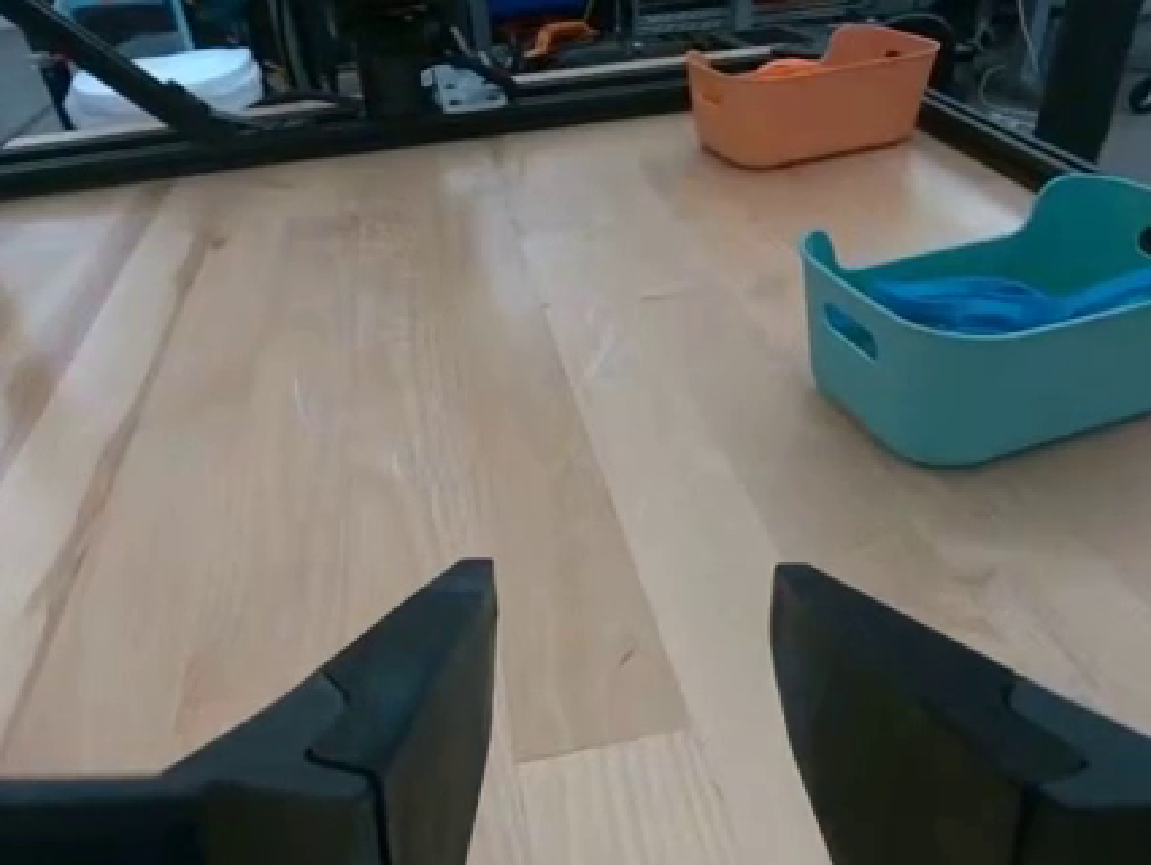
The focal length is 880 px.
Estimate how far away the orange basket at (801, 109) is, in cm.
56.7
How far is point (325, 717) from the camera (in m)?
0.065
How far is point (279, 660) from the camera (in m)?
0.264
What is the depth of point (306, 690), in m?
0.070
